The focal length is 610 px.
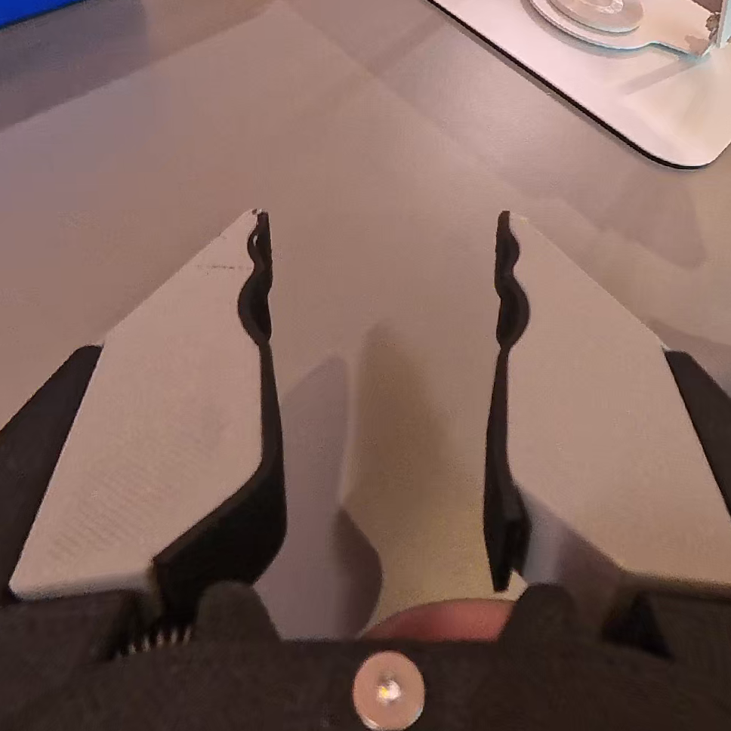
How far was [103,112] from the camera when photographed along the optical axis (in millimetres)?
233

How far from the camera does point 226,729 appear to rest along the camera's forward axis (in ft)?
0.174

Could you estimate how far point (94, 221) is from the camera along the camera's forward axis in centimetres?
21.1

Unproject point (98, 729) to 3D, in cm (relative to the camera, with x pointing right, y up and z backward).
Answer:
(-2.1, -2.7, -5.3)

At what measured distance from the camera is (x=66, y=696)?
0.181 ft

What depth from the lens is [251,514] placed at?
7.4 centimetres

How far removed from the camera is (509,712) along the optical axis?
0.174 ft

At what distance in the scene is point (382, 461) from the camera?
19.3cm

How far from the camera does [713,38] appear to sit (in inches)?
12.39

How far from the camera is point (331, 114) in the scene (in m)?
0.258
